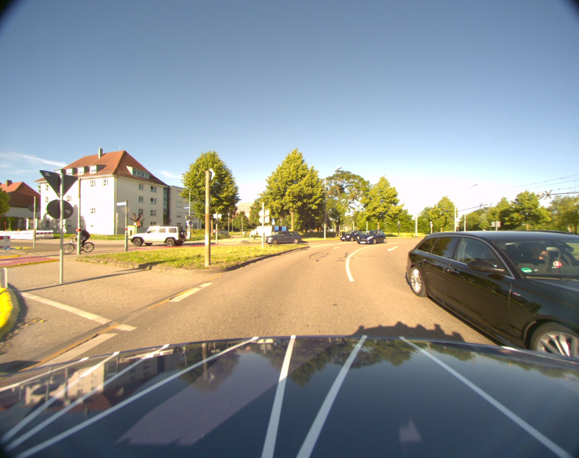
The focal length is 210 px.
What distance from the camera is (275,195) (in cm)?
2794

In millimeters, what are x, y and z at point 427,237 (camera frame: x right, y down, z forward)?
(32545, 2042, 48975)

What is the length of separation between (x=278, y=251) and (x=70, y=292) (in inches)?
387

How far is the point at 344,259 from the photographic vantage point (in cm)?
1219

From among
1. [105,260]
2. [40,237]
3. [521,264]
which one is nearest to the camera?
[521,264]

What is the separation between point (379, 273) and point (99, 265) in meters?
12.2

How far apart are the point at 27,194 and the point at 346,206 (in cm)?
8574

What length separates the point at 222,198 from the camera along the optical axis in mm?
27828

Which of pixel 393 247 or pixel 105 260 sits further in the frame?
pixel 393 247

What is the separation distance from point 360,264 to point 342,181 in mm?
34736

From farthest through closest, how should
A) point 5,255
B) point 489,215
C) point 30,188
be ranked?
point 30,188 → point 489,215 → point 5,255

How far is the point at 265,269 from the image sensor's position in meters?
9.02

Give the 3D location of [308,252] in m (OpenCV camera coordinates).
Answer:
(1.51, 1.84, 16.76)

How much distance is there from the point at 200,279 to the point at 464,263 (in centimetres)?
711

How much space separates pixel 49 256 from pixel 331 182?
43224 millimetres

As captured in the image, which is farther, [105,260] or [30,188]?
[30,188]

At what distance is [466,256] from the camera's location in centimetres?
345

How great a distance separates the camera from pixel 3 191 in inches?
1403

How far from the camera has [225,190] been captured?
91.5ft

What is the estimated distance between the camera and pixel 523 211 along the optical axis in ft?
129

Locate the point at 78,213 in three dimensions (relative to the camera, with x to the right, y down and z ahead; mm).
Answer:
(-43694, -3285, 44802)

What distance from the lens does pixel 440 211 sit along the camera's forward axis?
49.9m

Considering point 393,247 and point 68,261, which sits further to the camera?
point 393,247
